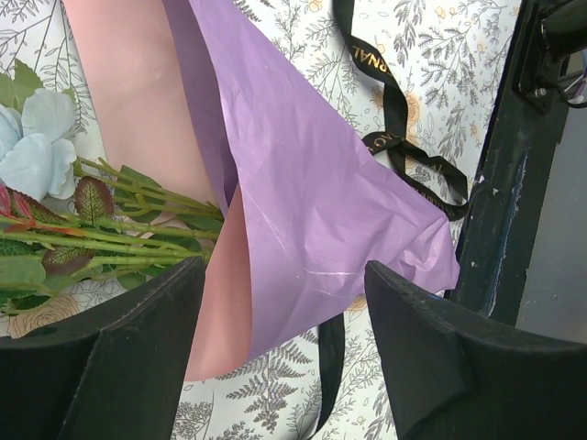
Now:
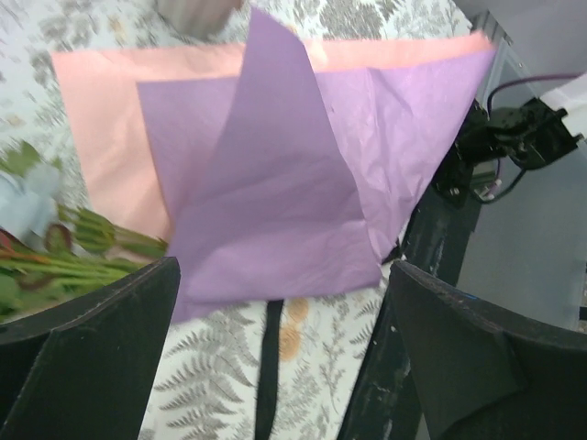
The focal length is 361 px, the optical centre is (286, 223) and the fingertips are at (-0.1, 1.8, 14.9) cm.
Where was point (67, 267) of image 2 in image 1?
[107, 241]
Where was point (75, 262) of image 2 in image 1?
[117, 233]
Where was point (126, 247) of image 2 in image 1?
[175, 214]
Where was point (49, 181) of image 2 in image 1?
[58, 116]
